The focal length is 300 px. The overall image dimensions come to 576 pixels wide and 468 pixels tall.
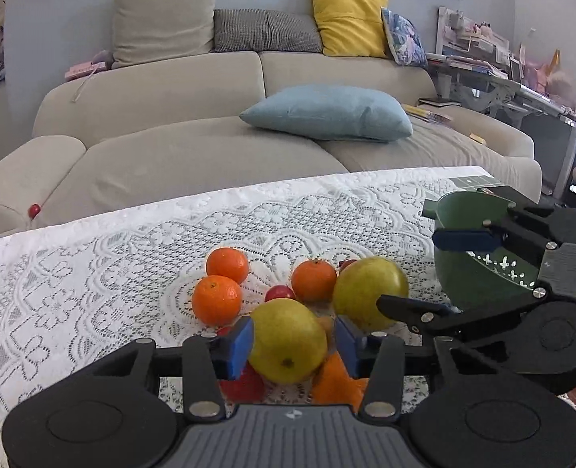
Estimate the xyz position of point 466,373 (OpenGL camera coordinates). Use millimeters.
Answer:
(57, -44, -75)

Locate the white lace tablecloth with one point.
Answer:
(91, 280)

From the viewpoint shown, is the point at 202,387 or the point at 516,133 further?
the point at 516,133

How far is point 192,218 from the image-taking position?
41.7cm

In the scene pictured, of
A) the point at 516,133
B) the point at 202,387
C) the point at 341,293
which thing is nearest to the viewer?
the point at 202,387

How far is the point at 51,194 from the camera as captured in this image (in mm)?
550

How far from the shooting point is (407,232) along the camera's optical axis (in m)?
0.393

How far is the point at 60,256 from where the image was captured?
1.106ft

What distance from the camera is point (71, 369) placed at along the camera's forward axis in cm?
19.8

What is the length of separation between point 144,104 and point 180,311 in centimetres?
99.7

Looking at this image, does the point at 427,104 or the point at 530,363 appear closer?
the point at 530,363

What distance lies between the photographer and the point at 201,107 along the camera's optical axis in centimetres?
104.0

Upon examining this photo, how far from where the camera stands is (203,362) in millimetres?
81

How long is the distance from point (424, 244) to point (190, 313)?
0.978 feet

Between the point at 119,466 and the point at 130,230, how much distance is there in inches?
16.15

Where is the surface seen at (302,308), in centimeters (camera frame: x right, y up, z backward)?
(1.0, -5.1, -20.2)

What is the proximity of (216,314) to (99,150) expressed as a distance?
0.804 m

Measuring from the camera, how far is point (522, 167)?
34.93 inches
